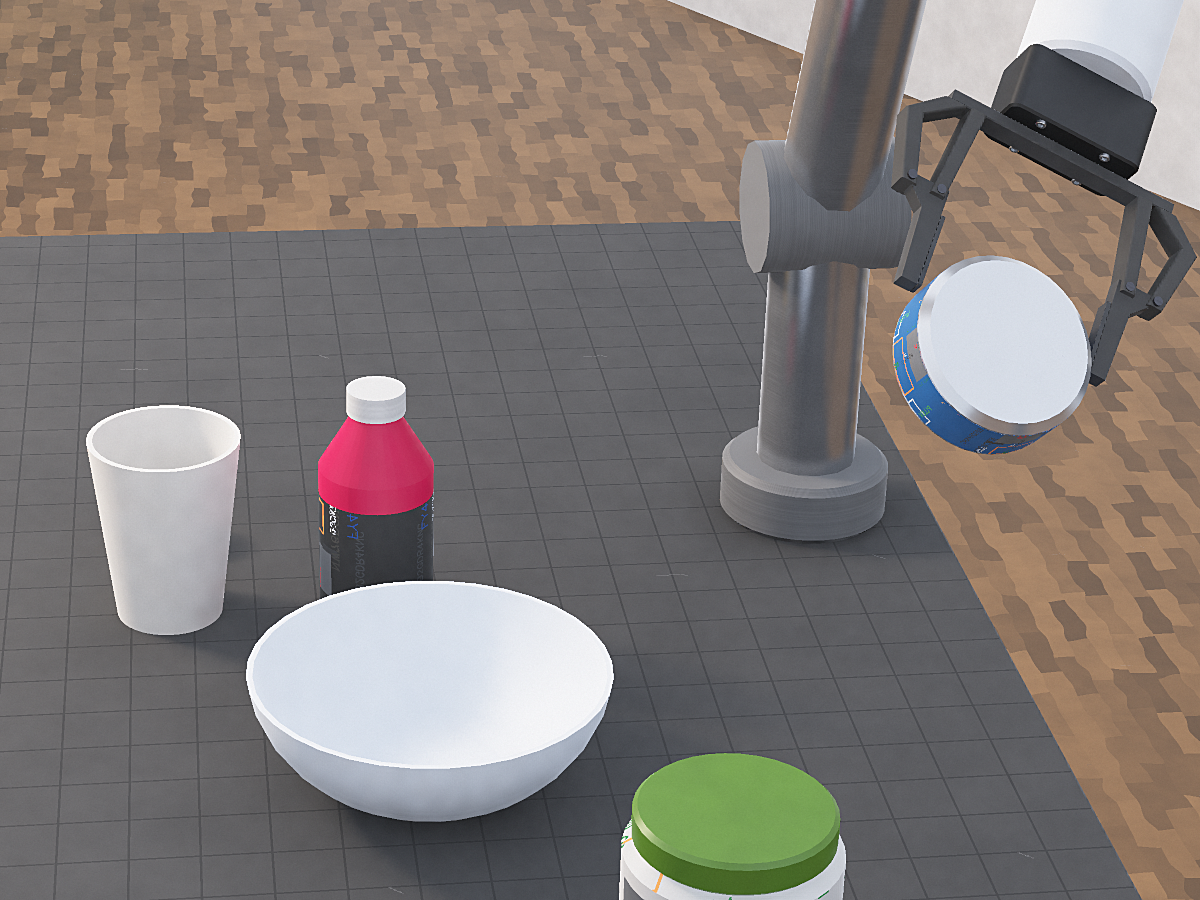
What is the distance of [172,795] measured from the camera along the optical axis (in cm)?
133.3

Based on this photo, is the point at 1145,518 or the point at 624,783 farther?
the point at 1145,518

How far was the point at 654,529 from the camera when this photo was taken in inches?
62.82

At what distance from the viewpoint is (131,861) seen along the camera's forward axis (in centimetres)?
128.3

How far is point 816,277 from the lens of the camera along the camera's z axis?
153.2 centimetres

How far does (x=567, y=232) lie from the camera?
2.004 m

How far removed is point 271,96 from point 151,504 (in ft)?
9.768

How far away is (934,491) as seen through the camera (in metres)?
3.179

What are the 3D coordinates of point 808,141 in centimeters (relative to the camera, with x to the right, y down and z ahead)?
(11.1, -16.4, 148.0)

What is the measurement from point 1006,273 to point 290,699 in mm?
407

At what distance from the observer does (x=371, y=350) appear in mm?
1807

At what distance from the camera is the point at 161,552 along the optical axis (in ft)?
4.726

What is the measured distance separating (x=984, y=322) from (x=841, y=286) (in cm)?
31.5

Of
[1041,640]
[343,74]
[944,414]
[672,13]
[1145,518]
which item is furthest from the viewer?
[672,13]

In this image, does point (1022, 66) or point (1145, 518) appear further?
point (1145, 518)

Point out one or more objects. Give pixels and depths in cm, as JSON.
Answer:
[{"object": "bottle", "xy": [375, 494], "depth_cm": 141.2}, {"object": "jar", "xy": [732, 833], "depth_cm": 108.6}]

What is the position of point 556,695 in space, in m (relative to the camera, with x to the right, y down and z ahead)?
(-0.022, 0.122, 1.378)

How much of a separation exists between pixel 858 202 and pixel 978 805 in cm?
34.8
